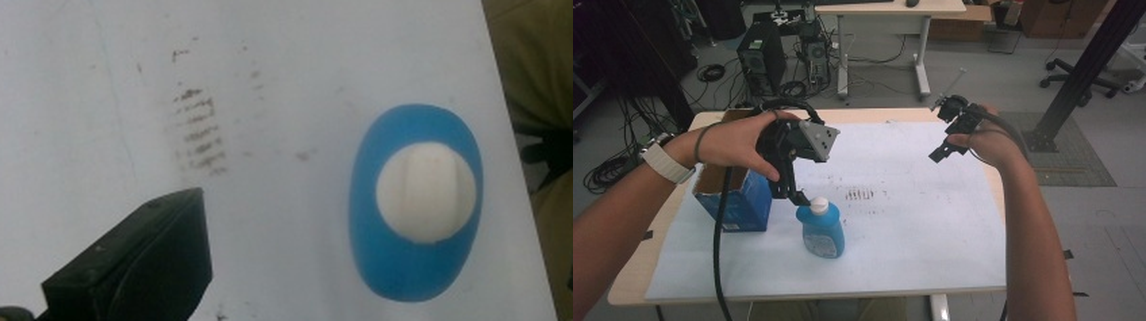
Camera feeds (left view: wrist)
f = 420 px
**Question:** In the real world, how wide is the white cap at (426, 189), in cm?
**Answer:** 3.2 cm

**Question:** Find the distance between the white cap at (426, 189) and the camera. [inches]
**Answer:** 5.1 in

